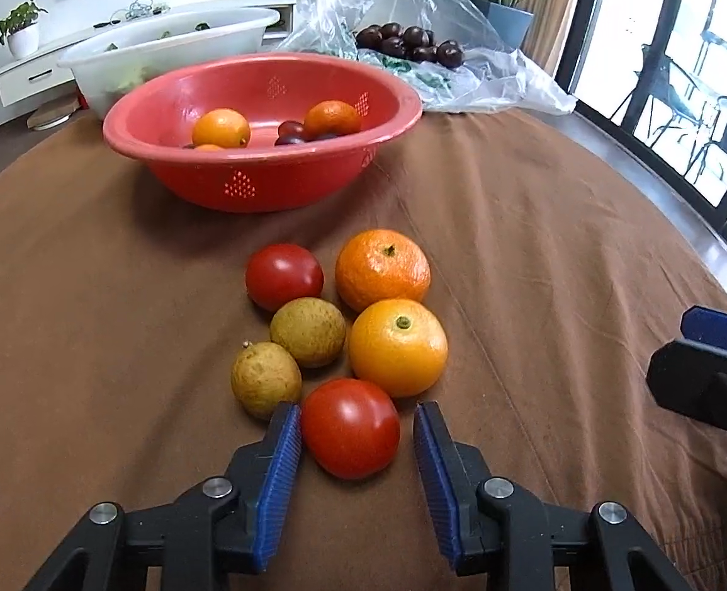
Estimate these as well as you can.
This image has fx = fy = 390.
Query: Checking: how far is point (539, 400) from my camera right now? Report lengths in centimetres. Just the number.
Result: 15.2
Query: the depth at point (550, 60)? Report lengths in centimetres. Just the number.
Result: 192.8
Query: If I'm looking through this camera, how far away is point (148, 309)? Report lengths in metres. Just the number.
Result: 0.160
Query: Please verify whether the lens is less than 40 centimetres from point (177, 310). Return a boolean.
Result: true
